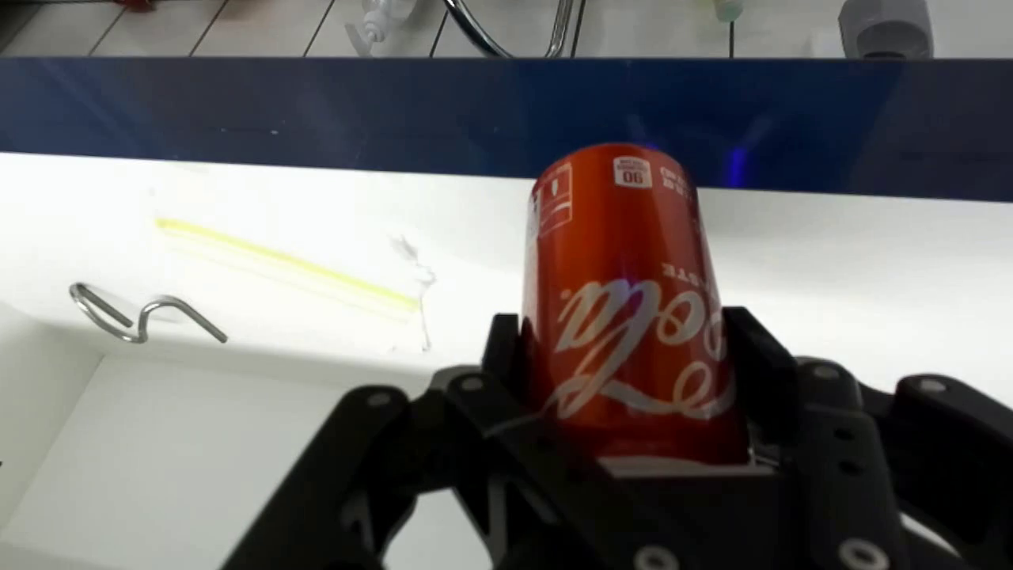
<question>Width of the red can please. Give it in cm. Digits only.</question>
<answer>5.1</answer>
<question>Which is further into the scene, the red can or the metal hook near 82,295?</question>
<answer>metal hook</answer>
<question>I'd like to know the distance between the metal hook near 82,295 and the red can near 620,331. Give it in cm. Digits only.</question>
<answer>47.0</answer>
